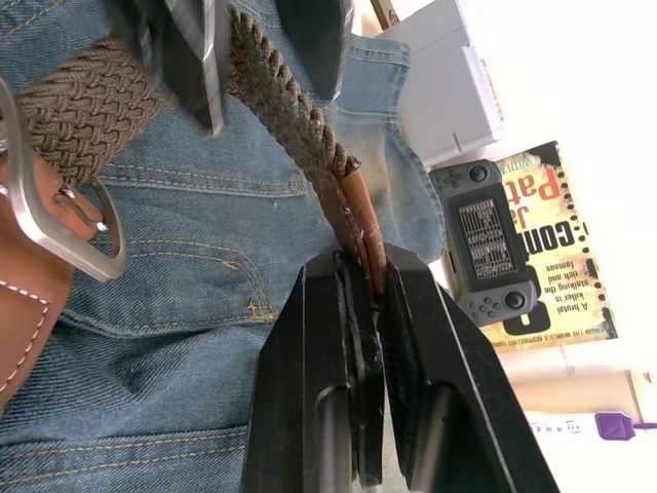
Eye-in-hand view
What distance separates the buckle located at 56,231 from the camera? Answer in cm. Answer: 9.0 centimetres
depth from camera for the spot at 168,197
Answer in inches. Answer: 8.0 inches
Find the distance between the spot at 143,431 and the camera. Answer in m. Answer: 0.157 metres
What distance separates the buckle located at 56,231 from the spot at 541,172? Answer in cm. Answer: 62.2 centimetres
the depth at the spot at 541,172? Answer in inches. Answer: 22.8 inches
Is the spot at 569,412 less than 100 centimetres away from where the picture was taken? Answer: yep
